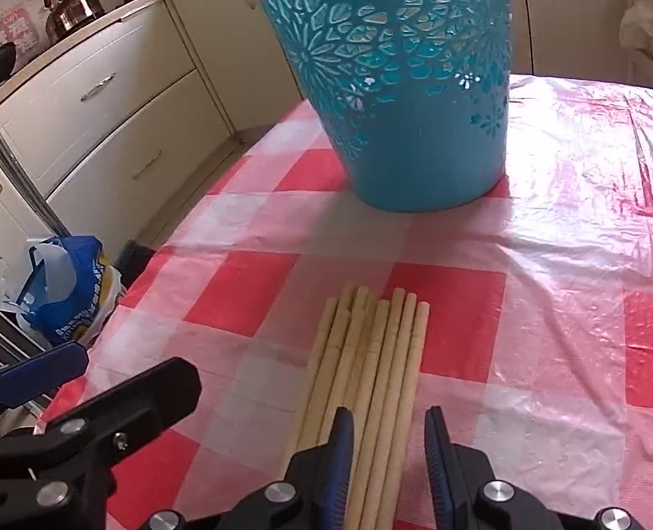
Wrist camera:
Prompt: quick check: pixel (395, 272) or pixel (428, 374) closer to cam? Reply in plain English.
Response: Pixel (428, 374) is closer to the camera.

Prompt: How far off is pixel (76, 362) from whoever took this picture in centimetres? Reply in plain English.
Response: Pixel (76, 362) sits about 16.6 centimetres away.

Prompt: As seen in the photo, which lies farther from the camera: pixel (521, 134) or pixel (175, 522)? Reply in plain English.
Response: Pixel (521, 134), by depth.

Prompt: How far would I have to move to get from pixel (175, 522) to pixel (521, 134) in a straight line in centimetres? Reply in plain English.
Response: 28.2 centimetres

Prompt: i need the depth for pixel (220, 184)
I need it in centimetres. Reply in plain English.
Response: Somewhere near 31.9 centimetres.

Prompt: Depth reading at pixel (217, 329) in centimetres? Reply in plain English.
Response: I'd say 19.9 centimetres.

